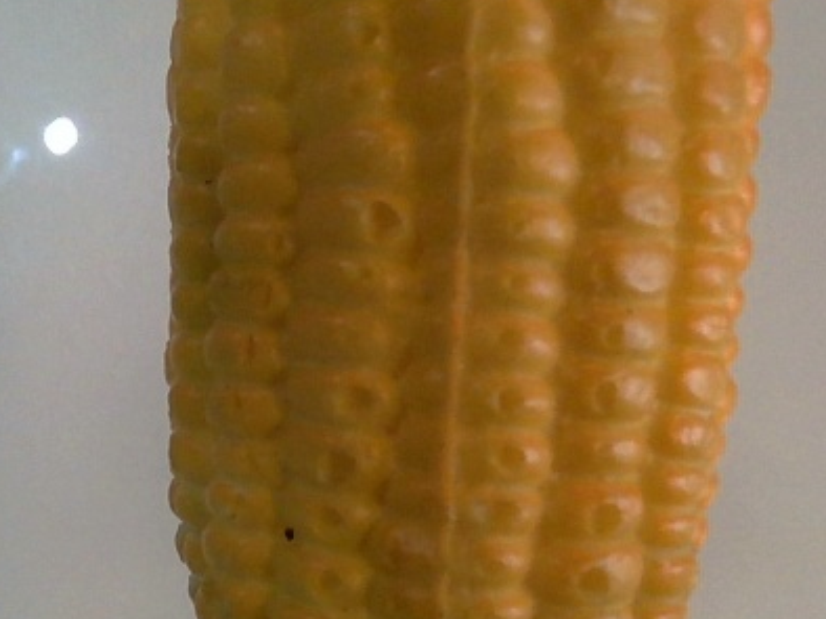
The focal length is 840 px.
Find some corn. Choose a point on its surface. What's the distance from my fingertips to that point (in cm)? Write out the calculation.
Where the fingertips would meet: at (405, 602), depth: about 10.0 cm
Corn: at (468, 141), depth: about 5.8 cm
Ahead = object depth - fingertip depth = 5.8 - 10.0 = -4.2 cm
Right of the fingertips: about 0.1 cm
Down from the fingertips: about -4.2 cm
Total distance = sqrt(ahead^2 + right^2 + down^2) = sqrt((-4.2)^2 + 0.1^2 + (-4.2)^2) = 5.9 cm
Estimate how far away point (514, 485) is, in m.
0.06
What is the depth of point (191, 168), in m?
0.07
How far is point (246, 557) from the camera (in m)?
0.07
